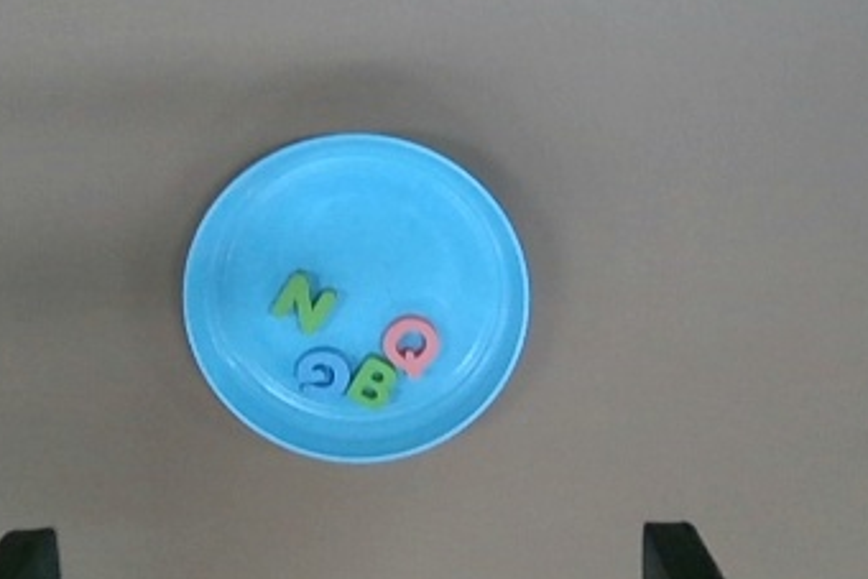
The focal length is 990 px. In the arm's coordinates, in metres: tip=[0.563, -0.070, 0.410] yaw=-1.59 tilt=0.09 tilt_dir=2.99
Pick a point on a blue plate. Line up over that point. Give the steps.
Blue plate: pixel (356, 281)
Spot straight below the gripper: (397, 145)
Error right in the image ≈ -0.026 m
Error up in the image ≈ -0.085 m
Image right, in the arm's axes = (cos(yaw), sin(yaw)) = (cos(-1.59), sin(-1.59)) = (-0.019, -1.000)
Image up, in the arm's axes = (-sin(yaw), cos(yaw)) = (1.000, -0.019)
Move = error right × image right + error up × image up = -0.026 × (-0.019, -1.000) + (-0.085) × (1.000, -0.019) = (-0.085, 0.028) m
Goal = tip + move = (0.563, -0.070) + (-0.085, 0.028) = (0.478, -0.042) m
Distance to move = √((-0.085)² + 0.028²) = 0.089 m
Already lined up (within 0.02 m)? 0.089 ≥ 0.02, so no
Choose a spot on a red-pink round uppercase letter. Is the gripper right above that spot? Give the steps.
Red-pink round uppercase letter: pixel (407, 343)
Spot straight below the gripper: (397, 145)
Error right in the image ≈ 0.003 m
Error up in the image ≈ -0.122 m
Image right, in the arm's axes = (cos(yaw), sin(yaw)) = (cos(-1.59), sin(-1.59)) = (-0.019, -1.000)
Image up, in the arm's axes = (-sin(yaw), cos(yaw)) = (1.000, -0.019)
Move = error right × image right + error up × image up = 0.003 × (-0.019, -1.000) + (-0.122) × (1.000, -0.019) = (-0.122, -0.001) m
Goal = tip + move = (0.563, -0.070) + (-0.122, -0.001) = (0.441, -0.071) m
Distance to move = √((-0.122)² + (-0.001)²) = 0.122 m
Lined up (within 0.02 m)? 0.122 ≥ 0.02, so no
